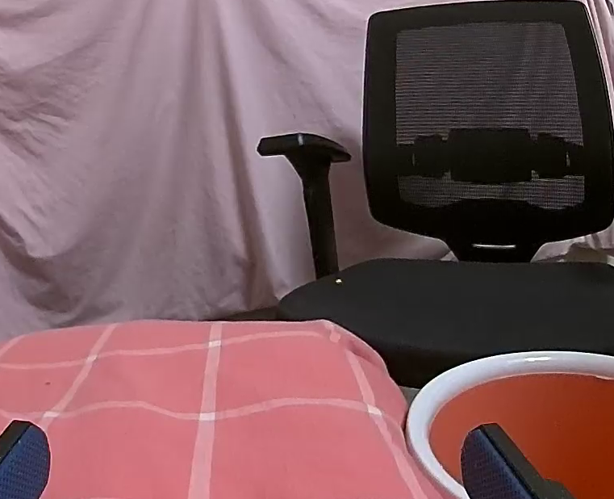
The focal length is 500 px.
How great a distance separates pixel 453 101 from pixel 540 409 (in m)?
0.617

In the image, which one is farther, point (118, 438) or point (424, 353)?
point (424, 353)

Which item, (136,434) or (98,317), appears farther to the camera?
(98,317)

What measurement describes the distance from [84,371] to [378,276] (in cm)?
47.3

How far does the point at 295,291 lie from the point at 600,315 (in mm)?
386

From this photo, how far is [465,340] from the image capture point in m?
0.491

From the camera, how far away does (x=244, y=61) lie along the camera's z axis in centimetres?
109.8

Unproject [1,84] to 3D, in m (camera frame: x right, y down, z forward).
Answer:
(-0.761, -0.437, 1.041)

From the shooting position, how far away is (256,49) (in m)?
1.103

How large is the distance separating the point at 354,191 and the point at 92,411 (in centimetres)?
93.6

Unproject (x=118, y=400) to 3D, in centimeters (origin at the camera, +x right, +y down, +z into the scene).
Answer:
(-12.4, 10.0, 30.3)

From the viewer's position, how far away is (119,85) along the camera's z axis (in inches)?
43.12

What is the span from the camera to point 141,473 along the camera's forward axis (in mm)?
216

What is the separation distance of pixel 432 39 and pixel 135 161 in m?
0.722

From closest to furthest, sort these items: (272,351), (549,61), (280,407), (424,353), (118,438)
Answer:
(118,438), (280,407), (272,351), (424,353), (549,61)

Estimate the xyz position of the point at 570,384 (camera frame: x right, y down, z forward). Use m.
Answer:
(0.257, 0.124, 0.419)

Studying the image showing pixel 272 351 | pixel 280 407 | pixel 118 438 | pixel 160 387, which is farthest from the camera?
pixel 272 351

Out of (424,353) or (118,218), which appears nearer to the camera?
(424,353)

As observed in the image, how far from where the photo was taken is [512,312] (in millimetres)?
544

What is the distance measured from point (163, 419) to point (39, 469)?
191mm

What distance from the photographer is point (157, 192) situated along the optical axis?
113.2cm

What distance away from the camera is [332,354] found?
1.204 ft

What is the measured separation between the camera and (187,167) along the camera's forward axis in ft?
3.701
